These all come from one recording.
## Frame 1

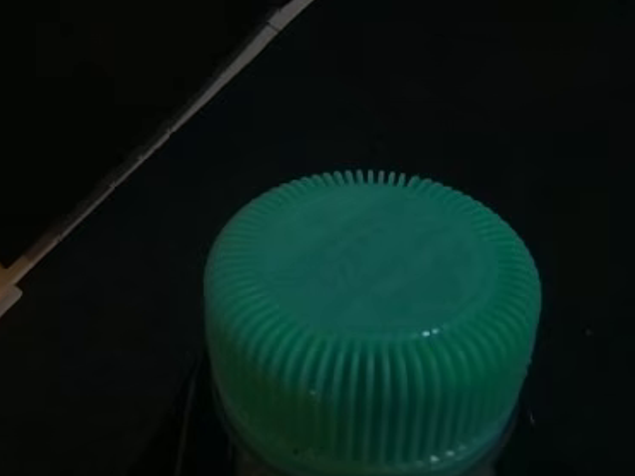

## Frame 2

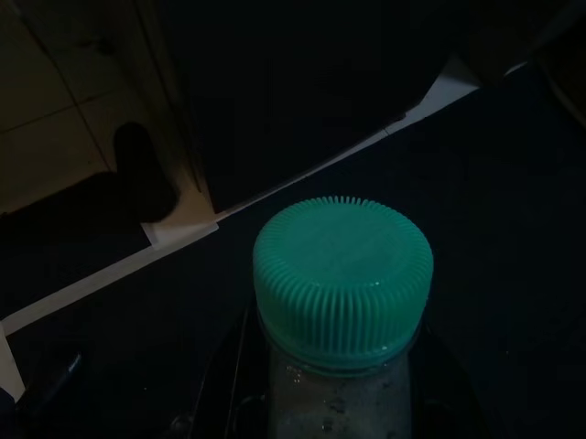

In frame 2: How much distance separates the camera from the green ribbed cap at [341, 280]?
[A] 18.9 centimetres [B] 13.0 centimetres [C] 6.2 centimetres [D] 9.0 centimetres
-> C
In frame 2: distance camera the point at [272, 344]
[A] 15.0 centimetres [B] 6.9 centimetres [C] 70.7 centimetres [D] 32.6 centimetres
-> B
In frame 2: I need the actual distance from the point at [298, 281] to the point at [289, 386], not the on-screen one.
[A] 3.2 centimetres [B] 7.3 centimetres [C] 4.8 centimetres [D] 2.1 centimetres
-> D
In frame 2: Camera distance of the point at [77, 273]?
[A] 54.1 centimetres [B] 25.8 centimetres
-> A
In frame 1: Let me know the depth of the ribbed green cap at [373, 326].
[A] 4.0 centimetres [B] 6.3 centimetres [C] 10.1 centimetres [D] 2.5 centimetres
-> B
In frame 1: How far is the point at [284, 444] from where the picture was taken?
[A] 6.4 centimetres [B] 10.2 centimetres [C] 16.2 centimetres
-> A
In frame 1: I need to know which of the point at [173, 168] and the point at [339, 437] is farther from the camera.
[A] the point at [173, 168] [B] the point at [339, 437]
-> A
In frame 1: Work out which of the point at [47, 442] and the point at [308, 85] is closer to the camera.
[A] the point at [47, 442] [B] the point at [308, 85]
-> A
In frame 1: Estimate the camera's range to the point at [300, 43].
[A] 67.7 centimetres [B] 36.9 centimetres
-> A
